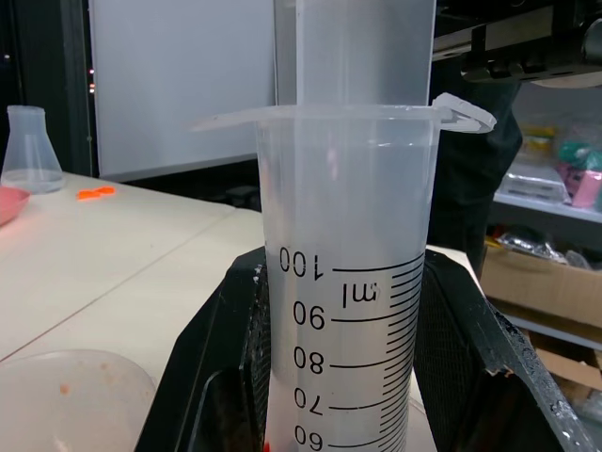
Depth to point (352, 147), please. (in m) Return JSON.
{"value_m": 0.066}
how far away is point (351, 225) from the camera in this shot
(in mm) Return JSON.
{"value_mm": 68}
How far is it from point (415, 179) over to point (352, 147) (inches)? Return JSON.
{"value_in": 0.6}
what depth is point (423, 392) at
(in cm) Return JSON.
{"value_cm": 7.9}
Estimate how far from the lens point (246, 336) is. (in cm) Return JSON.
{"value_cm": 6.3}
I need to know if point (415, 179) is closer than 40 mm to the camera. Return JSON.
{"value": false}
